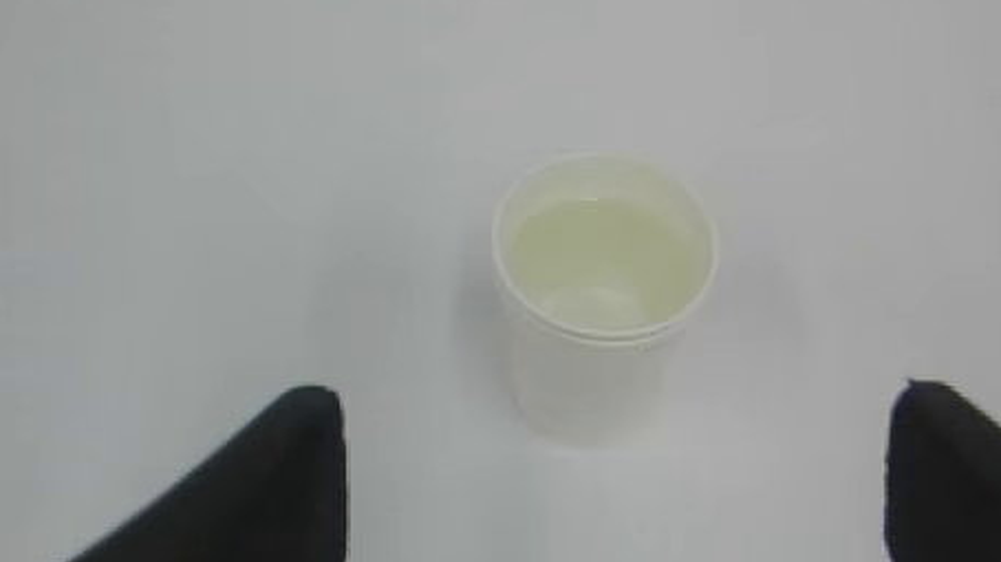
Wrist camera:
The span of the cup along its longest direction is 0.095 m.
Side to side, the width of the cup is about 0.063 m.
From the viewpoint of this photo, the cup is 0.370 m away.
